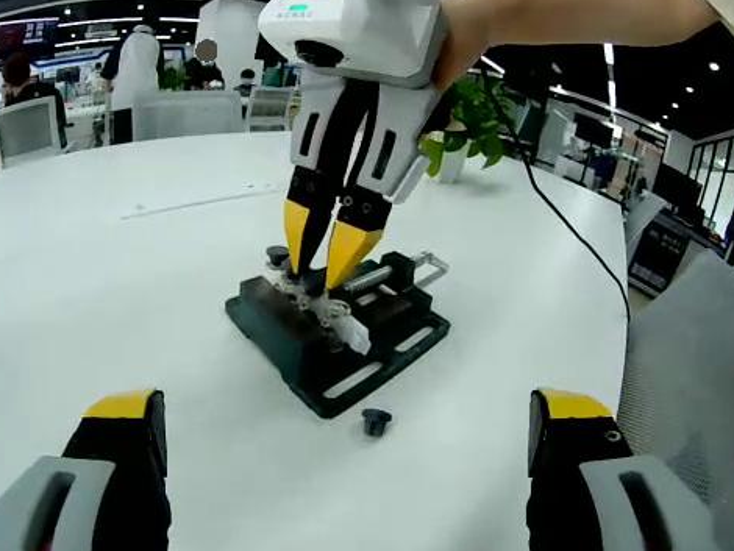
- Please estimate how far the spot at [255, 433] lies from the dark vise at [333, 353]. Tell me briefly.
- roughly 7.2cm
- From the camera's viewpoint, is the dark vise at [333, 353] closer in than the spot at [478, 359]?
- Yes.
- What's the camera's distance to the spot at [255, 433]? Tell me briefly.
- Somewhere near 17.3cm.
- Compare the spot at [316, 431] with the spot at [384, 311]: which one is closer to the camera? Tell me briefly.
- The spot at [316, 431], it seems.
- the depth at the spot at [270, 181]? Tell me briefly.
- Close to 57.9cm.
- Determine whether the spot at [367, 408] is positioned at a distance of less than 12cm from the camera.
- No.
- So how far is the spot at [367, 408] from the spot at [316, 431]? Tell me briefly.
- Roughly 3.9cm.
